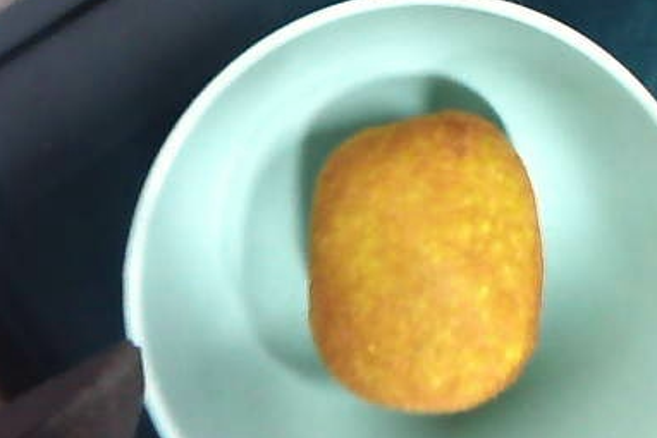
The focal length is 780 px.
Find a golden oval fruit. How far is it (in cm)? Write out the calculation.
Position in the image: (427, 260)
Edge pixels: (425, 115), (425, 413)
Span in the image = 413 - 115 = 298 px
Actual span ≈ 6.8 cm
Depth = focal length × actual span / span in the image = 780 × 6.8 / 298 = 17.8 cm
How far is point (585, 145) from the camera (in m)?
0.187
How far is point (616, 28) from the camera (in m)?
0.215
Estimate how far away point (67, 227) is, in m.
0.206
